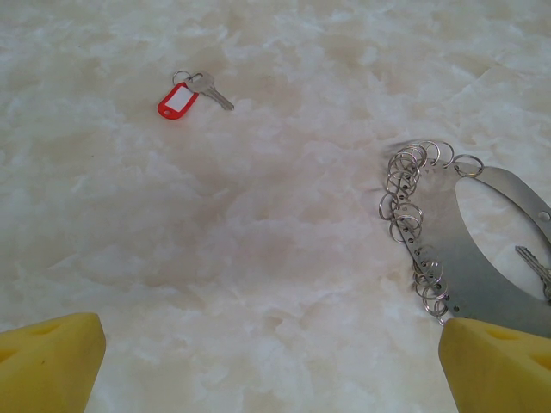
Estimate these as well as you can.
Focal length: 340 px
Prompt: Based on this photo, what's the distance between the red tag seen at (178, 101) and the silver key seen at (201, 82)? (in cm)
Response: Somewhere around 3.0cm.

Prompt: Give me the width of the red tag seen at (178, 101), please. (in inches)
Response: Around 0.9in across.

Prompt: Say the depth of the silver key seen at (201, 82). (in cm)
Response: Close to 31.1cm.

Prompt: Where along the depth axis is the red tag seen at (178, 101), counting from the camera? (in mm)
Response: Looks like 299mm.

